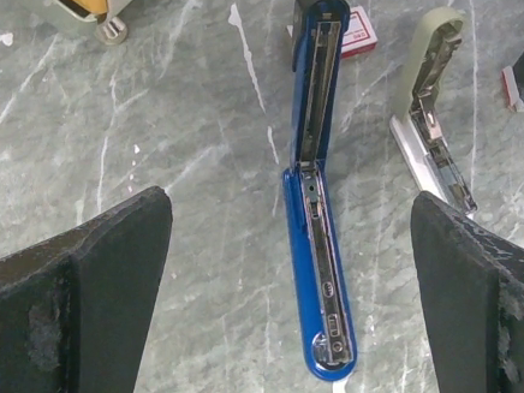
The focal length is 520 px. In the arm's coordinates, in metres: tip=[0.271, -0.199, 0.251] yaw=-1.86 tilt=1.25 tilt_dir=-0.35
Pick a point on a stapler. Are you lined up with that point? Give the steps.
Stapler: pixel (320, 6)
Where the gripper would land if lowered vertically: (244, 278)
Offset right in the picture ≈ 0.026 m
Offset up in the picture ≈ 0.128 m
Picture right, in the arm's axes = (cos(yaw), sin(yaw)) = (cos(-1.86), sin(-1.86)) = (-0.285, -0.958)
Picture up, in the arm's axes = (-sin(yaw), cos(yaw)) = (0.958, -0.285)
Move = offset right × picture right + offset up × picture up = 0.026 × (-0.285, -0.958) + 0.128 × (0.958, -0.285) = (0.115, -0.061) m
New position = tip + move = (0.271, -0.199) + (0.115, -0.061) = (0.386, -0.260) m
Length of the move = √(0.115² + (-0.061)²) = 0.130 m
Lined up (within 0.02 m)? 0.130 ≥ 0.02, so no
